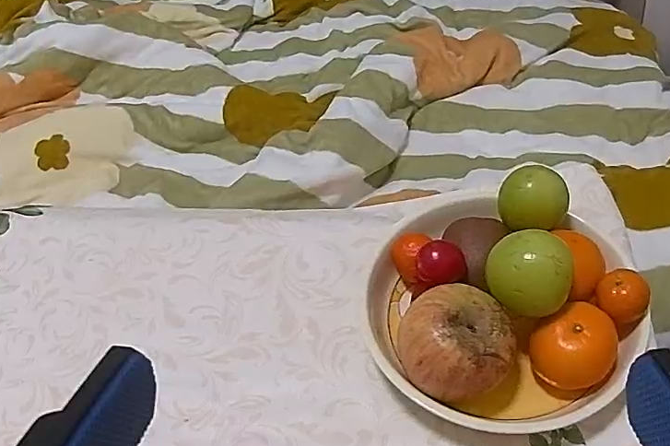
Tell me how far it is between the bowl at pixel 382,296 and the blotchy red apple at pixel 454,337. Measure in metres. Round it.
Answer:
0.10
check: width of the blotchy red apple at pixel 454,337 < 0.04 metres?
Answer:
No.
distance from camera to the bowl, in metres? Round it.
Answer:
0.40
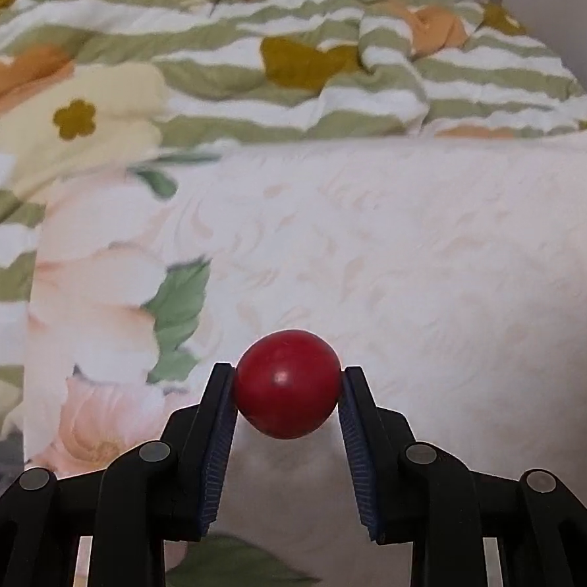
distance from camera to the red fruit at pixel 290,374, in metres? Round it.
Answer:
0.11
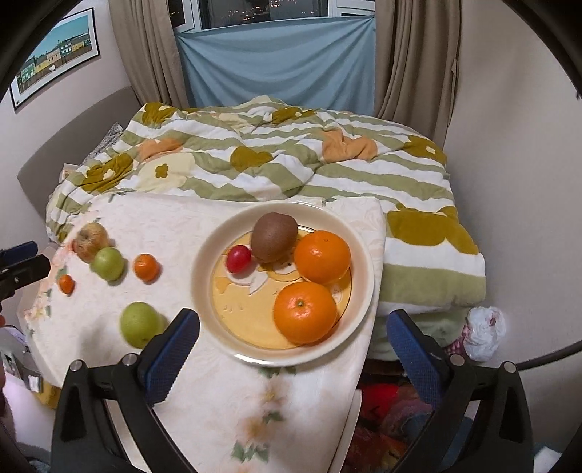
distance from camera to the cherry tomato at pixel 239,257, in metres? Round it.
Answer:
0.24
